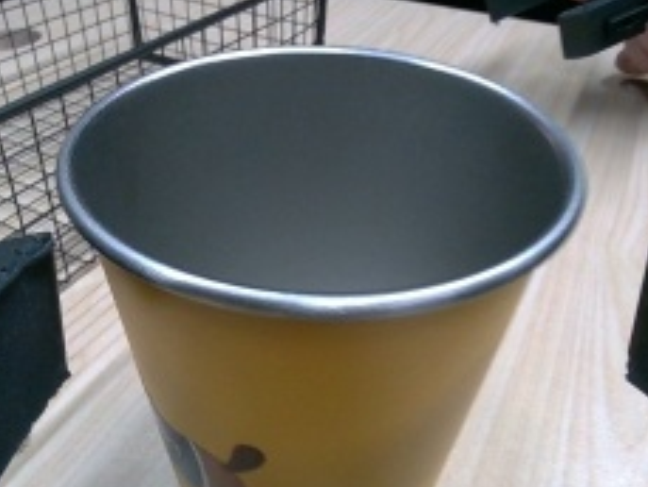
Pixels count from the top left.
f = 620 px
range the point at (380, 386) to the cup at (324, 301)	0.8 inches
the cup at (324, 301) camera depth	2.8 inches
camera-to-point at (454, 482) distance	7.1 inches
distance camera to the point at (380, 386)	3.4 inches
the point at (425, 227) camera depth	5.7 inches
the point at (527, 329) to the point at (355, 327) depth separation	6.0 inches
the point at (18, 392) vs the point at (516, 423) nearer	the point at (18, 392)
